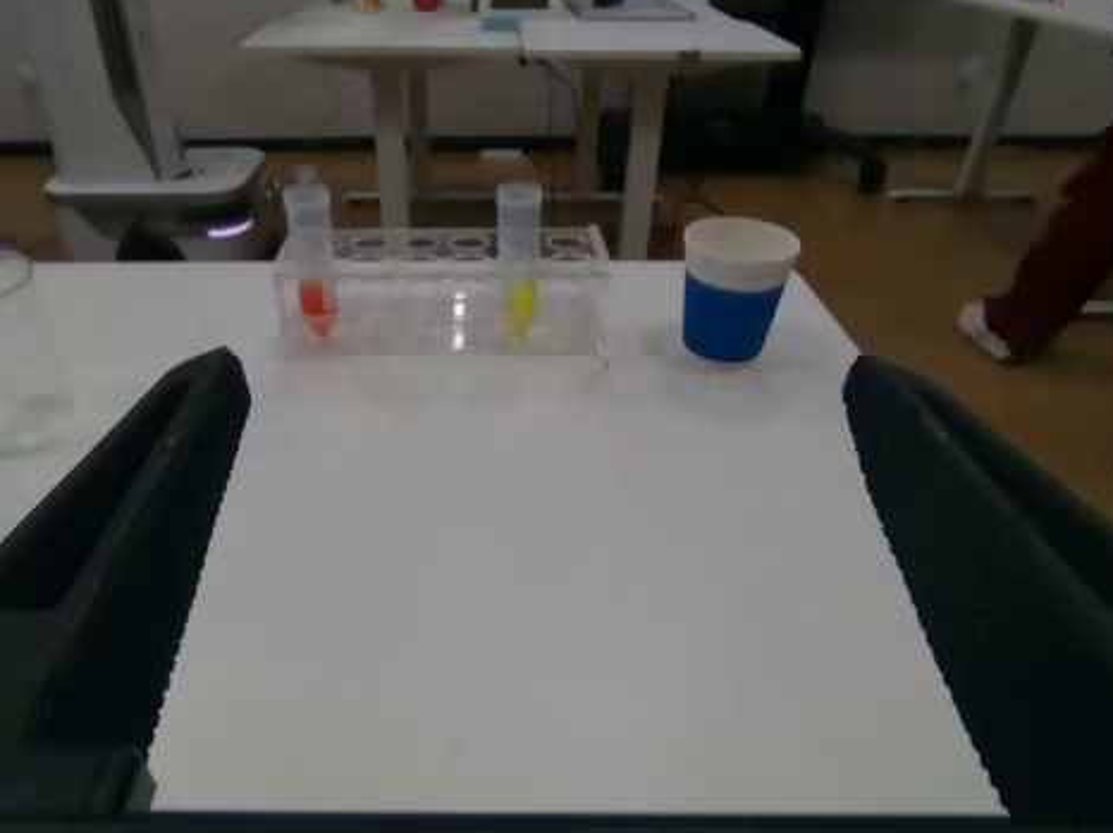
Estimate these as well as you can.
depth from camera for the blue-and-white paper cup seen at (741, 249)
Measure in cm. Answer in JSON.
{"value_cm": 55.5}
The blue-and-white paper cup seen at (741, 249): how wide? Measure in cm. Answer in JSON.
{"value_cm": 6.4}
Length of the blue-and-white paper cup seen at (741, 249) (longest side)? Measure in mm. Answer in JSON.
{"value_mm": 104}
